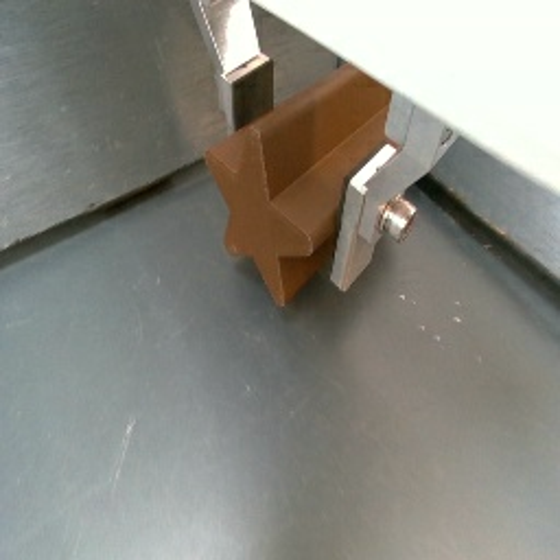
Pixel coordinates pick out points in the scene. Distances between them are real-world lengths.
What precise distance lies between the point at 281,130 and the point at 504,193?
4.71 inches

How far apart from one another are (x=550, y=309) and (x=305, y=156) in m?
0.126

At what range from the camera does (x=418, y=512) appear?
0.111 meters

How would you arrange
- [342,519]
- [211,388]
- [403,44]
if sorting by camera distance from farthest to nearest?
[211,388] → [342,519] → [403,44]

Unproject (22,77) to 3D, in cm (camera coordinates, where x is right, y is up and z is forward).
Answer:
(-11.3, 6.9, 15.3)

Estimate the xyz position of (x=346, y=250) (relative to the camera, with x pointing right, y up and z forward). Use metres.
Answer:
(0.025, 0.008, 0.118)

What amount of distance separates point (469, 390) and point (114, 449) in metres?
0.134

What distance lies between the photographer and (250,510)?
0.110 m

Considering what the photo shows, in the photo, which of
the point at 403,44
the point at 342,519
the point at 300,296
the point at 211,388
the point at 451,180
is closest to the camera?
the point at 403,44

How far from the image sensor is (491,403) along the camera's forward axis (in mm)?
131

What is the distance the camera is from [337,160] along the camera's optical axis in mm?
134

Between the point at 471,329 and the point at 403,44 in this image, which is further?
the point at 471,329

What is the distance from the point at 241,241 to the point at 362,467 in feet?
0.264

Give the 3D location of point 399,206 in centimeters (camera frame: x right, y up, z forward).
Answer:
(3.9, 1.8, 10.5)

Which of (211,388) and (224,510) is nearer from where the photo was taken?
(224,510)

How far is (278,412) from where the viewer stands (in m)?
0.127

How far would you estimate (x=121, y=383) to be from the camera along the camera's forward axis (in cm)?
13.1

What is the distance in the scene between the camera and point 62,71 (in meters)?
0.159

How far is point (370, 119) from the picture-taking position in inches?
5.90

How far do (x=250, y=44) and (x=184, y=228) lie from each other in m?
0.072

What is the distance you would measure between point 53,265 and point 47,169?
0.034 meters

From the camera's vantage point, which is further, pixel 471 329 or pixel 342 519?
pixel 471 329

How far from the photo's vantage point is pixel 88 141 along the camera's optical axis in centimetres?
16.6
